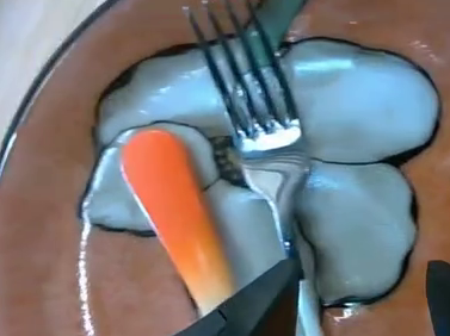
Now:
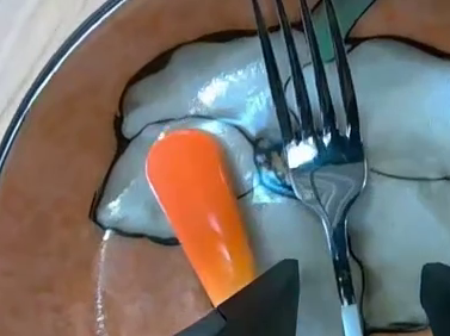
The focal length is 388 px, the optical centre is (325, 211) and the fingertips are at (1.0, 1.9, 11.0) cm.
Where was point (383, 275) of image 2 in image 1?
[333, 254]
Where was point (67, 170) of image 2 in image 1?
[56, 177]
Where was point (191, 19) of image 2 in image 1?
[147, 38]
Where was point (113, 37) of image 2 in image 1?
[82, 61]
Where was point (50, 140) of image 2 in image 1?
[39, 152]
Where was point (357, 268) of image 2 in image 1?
[309, 249]
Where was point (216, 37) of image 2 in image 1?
[170, 52]
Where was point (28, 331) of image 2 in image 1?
[32, 317]
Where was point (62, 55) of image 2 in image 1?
[41, 81]
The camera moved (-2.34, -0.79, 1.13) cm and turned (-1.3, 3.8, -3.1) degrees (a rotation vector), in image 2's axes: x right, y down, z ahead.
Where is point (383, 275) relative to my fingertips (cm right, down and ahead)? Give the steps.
In image 1: (333, 254)
Lens distortion: small
With the camera's turn undone = (333, 254) rotated by (1.3, -3.8, 3.1) degrees = (305, 245)
Parallax in x = 305 - 383 = -78 px
Pixels from centre = 305 - 325 = -20 px
Depth = (focal length * move right - pixels from centre * move ahead) / parallax = (388 * (-2.34) - (-20) * 1.13) / (-78) = (-907.92 - (-22.6)) / (-78) = -885.32 / (-78) = 11.4 cm
Right of the camera = (x - centre x) * depth / focal length = (383 - 325) * 11.4 / 388 = 1.7 cm
Down from the camera = (y - centre y) * depth / focal length = (275 - 211) * 11.4 / 388 = 1.9 cm
Offset = (right, down, depth) - fingertips = (1.7, 1.9, 11.4) - (1.0, 1.9, 11.0) = (0.7, 0.0, 0.4) cm
Between the fingers? yes
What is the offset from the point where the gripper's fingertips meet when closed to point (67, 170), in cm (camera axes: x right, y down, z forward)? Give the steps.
In image 1: (56, 177)
Lens distortion: small
With the camera's turn undone = (56, 177) rotated by (1.3, -3.8, 3.1) degrees = (18, 150)
Parallax in x = 18 - 67 = -49 px
Pixels from centre = 18 - 325 = -307 px
Depth = (focal length * move right - pixels from centre * move ahead) / parallax = (388 * (-2.34) - (-307) * 1.13) / (-49) = (-907.92 - (-346.91)) / (-49) = -561.01 / (-49) = 11.4 cm
Right of the camera = (x - centre x) * depth / focal length = (67 - 325) * 11.4 / 388 = -7.6 cm
Down from the camera = (y - centre y) * depth / focal length = (170 - 211) * 11.4 / 388 = -1.2 cm
Offset = (right, down, depth) - fingertips = (-7.6, -1.2, 11.4) - (1.0, 1.9, 11.0) = (-8.6, -3.1, 0.4) cm
Between the fingers? no
